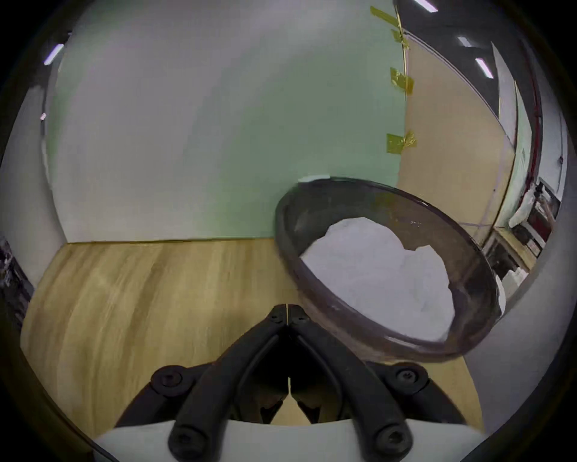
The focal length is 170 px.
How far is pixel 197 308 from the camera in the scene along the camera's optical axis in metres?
0.244

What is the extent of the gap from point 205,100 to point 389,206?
0.460m

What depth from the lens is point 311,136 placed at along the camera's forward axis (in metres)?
0.318

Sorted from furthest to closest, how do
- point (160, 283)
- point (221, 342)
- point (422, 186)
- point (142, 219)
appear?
point (422, 186), point (142, 219), point (160, 283), point (221, 342)

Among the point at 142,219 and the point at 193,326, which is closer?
the point at 193,326

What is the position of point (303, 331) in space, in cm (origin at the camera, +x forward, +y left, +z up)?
(7.5, -0.7, -4.9)

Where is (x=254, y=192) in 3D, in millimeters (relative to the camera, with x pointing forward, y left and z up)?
(358, 73, 83)

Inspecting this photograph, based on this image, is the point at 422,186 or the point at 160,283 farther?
the point at 422,186

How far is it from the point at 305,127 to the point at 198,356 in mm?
442

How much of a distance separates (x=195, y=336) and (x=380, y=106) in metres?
0.591

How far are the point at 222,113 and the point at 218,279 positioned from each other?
322mm

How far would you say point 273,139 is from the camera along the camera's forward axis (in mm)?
310

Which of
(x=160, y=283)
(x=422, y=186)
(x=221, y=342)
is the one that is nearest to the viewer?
(x=221, y=342)

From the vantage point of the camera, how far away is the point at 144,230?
342 millimetres

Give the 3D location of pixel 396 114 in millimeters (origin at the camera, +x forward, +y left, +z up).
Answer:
(309, -274, 297)

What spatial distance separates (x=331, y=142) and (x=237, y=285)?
347 millimetres

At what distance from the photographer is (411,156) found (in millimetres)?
373

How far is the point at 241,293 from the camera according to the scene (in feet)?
0.925

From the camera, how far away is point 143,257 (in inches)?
12.32

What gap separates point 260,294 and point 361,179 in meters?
0.345

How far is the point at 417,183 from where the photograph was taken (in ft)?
1.383

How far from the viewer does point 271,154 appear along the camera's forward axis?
0.324 meters

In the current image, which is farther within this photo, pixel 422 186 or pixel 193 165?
pixel 422 186
